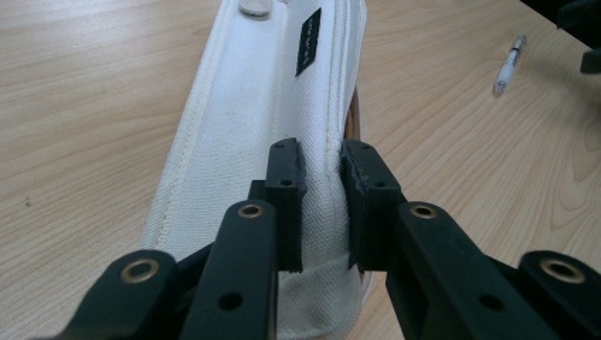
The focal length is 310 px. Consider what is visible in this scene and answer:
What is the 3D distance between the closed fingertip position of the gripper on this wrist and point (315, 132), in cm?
1.7

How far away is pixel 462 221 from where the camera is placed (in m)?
0.21

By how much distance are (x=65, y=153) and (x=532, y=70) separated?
44.6 cm

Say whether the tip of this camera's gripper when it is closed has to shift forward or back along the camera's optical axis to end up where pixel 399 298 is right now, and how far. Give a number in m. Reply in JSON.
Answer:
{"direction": "back", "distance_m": 0.035}

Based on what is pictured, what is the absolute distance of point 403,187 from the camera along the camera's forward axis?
0.693ft

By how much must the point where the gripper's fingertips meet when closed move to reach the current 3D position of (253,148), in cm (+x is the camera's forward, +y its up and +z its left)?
(7.8, 1.6, 3.9)

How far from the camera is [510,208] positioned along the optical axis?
22.6 cm

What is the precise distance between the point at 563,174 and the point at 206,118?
0.30m

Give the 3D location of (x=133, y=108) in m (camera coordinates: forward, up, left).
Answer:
(0.191, 0.039, 0.104)

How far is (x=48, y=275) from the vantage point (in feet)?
0.45

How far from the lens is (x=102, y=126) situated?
0.588 ft

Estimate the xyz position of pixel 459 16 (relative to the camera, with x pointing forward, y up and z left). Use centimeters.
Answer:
(37.6, 19.0, -19.6)

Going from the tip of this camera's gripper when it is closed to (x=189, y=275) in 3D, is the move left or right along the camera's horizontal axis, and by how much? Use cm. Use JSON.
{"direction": "left", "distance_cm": 3.5}

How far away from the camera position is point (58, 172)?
16.0 cm

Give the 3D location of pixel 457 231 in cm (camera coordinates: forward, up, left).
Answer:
(6.8, -1.4, -3.4)

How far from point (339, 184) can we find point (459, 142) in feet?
0.63

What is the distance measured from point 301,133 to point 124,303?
0.08 m

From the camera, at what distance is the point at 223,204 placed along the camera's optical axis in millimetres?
170

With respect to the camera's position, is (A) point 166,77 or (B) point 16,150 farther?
(A) point 166,77

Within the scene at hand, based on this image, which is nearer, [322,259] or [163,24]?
[322,259]

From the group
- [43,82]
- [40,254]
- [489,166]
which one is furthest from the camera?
[489,166]

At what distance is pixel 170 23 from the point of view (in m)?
0.24

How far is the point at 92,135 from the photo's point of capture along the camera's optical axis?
0.17 metres

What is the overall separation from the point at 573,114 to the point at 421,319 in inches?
14.75

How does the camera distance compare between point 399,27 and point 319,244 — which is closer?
point 319,244

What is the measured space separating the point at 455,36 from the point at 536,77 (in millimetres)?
102

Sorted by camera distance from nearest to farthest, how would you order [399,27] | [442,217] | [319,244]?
[442,217] → [319,244] → [399,27]
